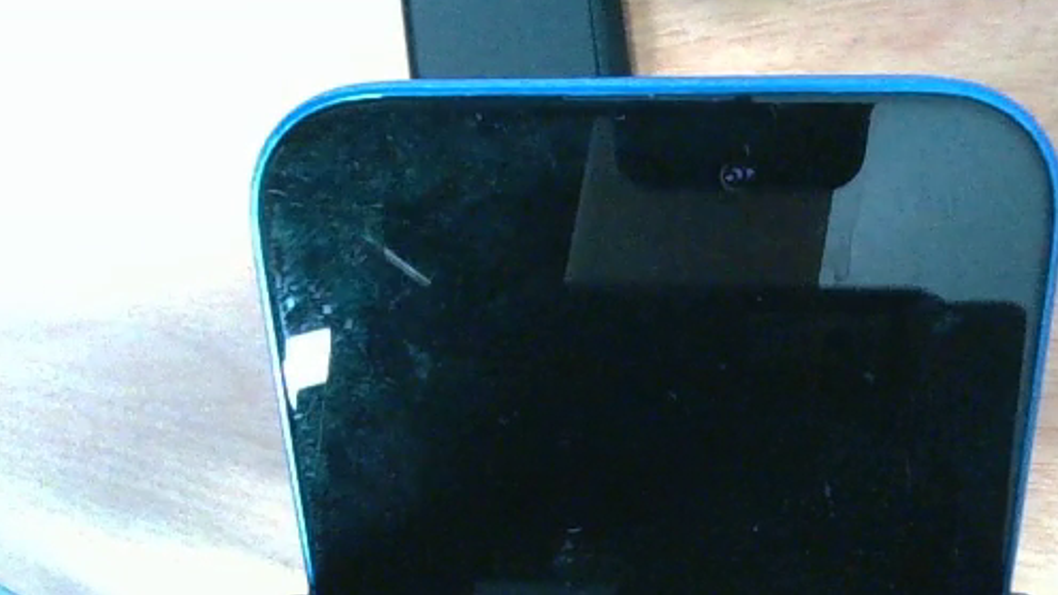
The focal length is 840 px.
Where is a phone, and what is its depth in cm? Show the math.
Location: (660, 367)
Endpoints: (293, 471), (1024, 471)
Apparent size = 1024 - 293 = 731 px
Actual size: about 7.1 cm
Depth = focal length * actual size / apparent size = 840 * 7.1 / 731 = 8.2 cm
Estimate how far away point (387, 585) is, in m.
0.085
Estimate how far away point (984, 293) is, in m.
0.076
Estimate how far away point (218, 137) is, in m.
0.338
